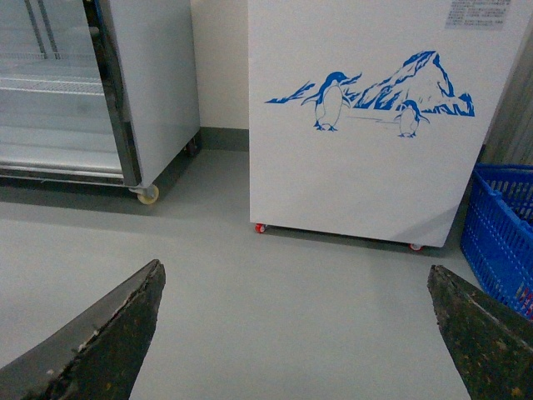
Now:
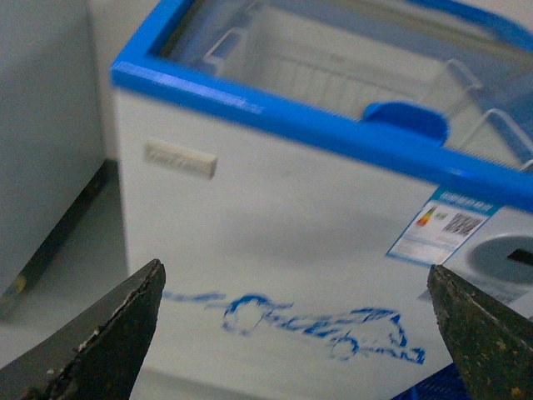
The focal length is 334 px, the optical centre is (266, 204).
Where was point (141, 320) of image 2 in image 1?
on the gripper
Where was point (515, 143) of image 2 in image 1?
out of view
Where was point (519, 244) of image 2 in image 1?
out of view
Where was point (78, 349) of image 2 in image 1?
on the gripper
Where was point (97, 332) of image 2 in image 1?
on the gripper
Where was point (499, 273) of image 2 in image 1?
out of view
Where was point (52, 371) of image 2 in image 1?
on the gripper
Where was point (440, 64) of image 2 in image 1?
hidden
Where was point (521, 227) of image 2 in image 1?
out of view
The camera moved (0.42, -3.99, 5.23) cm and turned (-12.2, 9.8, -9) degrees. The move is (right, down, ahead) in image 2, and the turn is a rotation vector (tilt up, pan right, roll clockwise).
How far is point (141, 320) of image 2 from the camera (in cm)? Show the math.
Same point in image 1: it moves with the camera, so can't triangulate
Depth ~ 8.4 cm
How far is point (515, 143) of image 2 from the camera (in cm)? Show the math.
Same point in image 1: out of view, so can't triangulate
Depth ~ 43.8 cm
